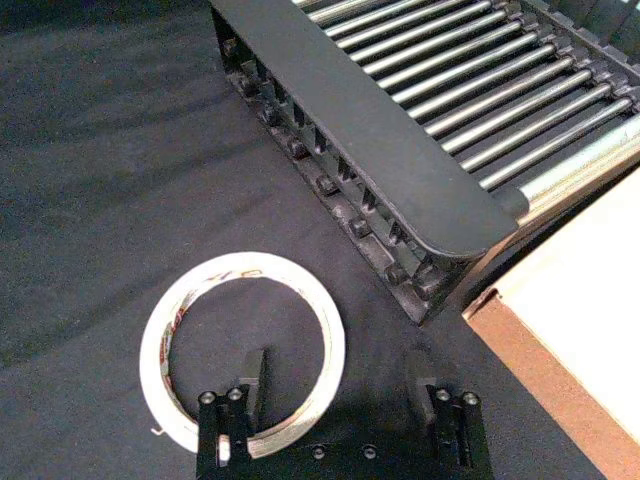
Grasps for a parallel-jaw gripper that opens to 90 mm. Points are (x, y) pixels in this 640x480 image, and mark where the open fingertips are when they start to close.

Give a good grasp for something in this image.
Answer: [[289, 316], [342, 282]]

